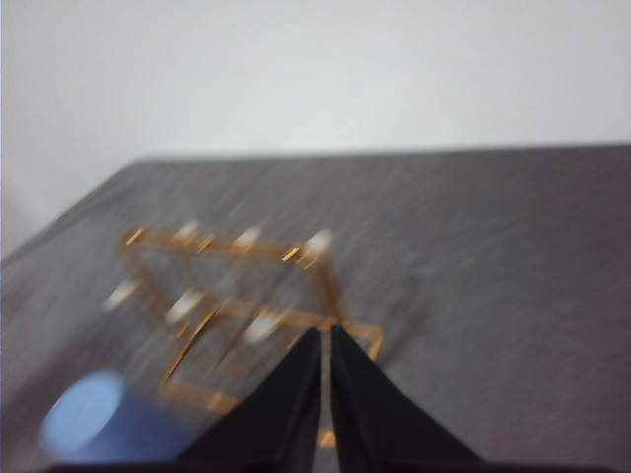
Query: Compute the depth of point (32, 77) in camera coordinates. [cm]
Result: Approximately 102.1 cm
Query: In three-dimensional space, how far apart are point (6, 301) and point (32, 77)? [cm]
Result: Approximately 58.0 cm
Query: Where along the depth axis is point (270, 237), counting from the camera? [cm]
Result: Approximately 67.4 cm
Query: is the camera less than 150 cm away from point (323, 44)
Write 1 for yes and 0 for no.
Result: 1
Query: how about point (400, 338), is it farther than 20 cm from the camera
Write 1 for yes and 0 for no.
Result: 1
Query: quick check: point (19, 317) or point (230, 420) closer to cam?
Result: Point (230, 420)
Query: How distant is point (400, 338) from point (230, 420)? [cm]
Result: Approximately 40.9 cm
